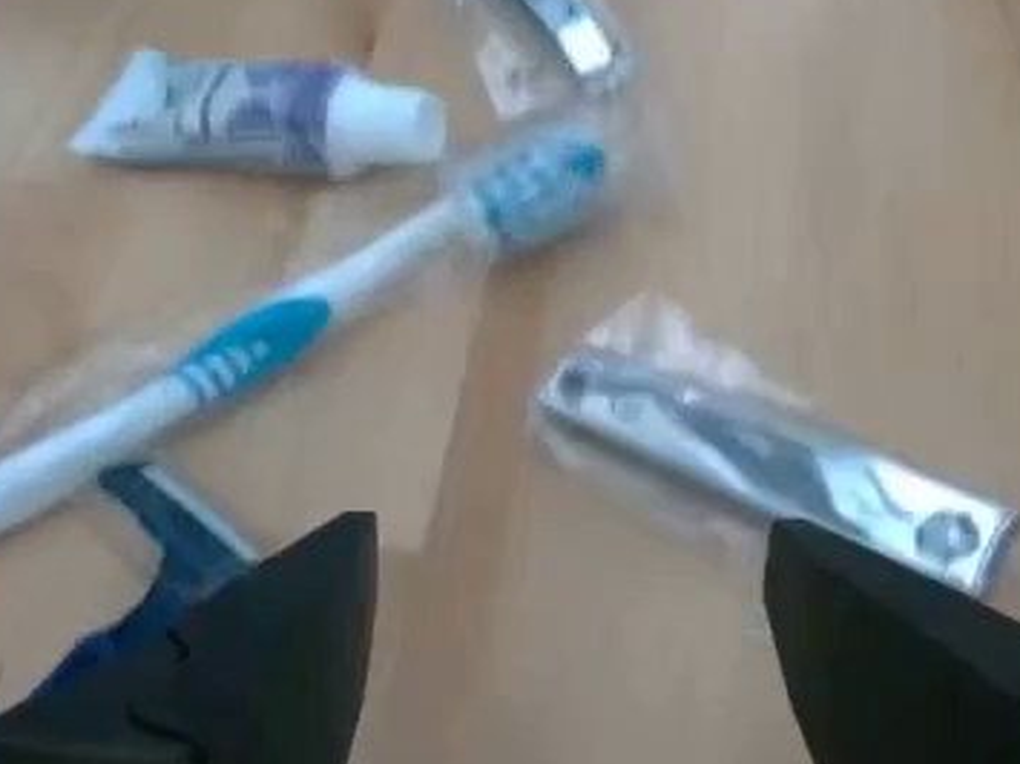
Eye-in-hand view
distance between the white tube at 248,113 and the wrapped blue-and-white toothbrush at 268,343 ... 59mm.
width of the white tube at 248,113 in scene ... 25mm.
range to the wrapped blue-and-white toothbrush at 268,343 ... 186mm.
